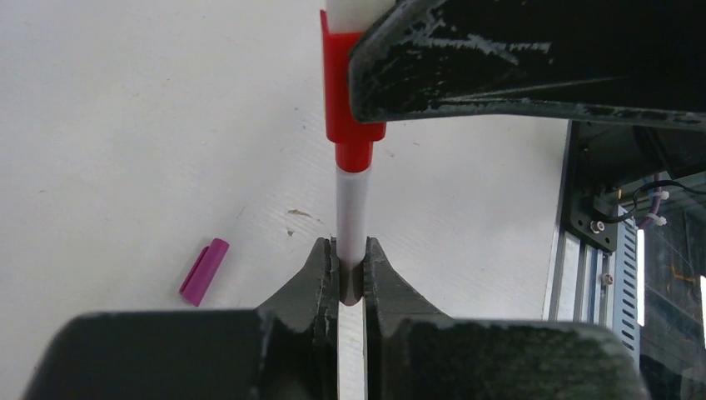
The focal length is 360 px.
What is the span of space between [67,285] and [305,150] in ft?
0.556

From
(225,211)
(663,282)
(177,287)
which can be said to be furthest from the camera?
(663,282)

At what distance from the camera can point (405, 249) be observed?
28.6 centimetres

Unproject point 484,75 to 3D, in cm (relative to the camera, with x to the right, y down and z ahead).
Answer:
(2.3, -2.3, 6.6)

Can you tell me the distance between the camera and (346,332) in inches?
9.77

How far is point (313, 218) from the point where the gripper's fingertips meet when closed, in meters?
0.120

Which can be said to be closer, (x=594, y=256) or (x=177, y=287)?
(x=177, y=287)

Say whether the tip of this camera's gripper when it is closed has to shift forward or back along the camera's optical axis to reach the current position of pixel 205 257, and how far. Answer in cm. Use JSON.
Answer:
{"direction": "forward", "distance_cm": 7.3}

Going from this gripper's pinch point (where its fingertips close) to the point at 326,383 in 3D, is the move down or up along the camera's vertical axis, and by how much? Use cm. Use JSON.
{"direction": "down", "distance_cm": 2.4}

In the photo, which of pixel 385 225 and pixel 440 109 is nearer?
pixel 440 109

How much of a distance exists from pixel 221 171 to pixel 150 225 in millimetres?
56

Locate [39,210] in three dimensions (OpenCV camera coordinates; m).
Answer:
(-0.181, 0.004, 0.203)

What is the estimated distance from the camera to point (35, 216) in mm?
201

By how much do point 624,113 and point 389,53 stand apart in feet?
0.160

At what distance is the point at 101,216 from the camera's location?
21.4 centimetres

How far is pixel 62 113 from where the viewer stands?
8.74 inches

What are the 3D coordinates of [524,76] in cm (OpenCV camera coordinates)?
(3.1, -2.4, 6.7)

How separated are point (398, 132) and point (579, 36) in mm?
259

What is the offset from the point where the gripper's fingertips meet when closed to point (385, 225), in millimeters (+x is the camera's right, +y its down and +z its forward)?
(23, -1, 136)

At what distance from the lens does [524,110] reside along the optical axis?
0.233ft

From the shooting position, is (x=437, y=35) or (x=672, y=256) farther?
(x=672, y=256)

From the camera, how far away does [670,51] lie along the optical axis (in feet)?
0.216

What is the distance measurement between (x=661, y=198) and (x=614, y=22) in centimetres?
50.3

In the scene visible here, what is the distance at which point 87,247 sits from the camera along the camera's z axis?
0.206 metres

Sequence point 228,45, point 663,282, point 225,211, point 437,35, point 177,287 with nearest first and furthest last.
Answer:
1. point 437,35
2. point 177,287
3. point 225,211
4. point 228,45
5. point 663,282

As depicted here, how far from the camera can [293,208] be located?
0.261 m

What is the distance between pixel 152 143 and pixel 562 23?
0.806 feet
